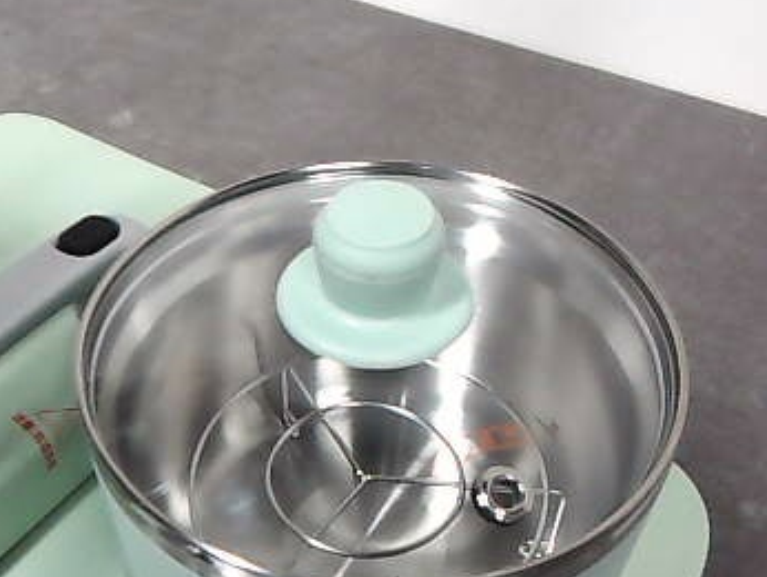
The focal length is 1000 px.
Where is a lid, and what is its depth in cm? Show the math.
Pixel: (295, 325)
Opposite edges: (83, 386), (683, 386)
Apparent size = 683 − 83 = 600 px
True size ≈ 15.0 cm
Distance from the camera = focal length × true size / apparent size = 1000 × 15.0 / 600 = 25.0 cm
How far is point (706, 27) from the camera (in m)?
0.57
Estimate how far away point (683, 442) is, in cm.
41.6
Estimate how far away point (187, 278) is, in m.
0.30
